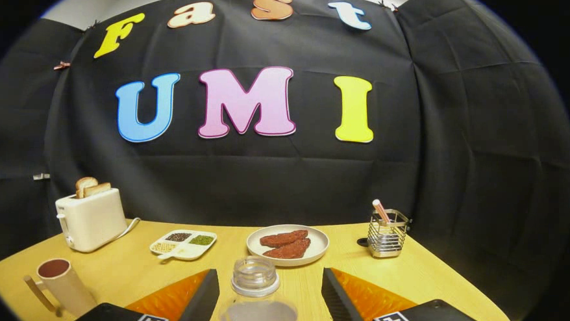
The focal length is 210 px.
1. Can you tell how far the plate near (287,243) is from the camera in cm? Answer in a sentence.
The estimated depth of the plate near (287,243) from the camera is 47.2 cm.
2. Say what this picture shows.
It shows a robot gripper facing a table set with a toaster, dishes and food-like items, in front of a black backdrop with colourful letters.
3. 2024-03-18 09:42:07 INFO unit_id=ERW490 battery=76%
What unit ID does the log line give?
The unit ID is ERW490.
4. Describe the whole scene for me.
A light wooden table holds a white toaster with bread in it, a cup with a handle, a small divided dish, a round plate of reddish-brown food, a wire basket and a clear container near the front. Behind it hangs a black cloth with large colourful letters on it. Two dark gripper fingers with orange parts reach in from the bottom edge.
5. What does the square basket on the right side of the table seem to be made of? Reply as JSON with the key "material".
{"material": "metal"}
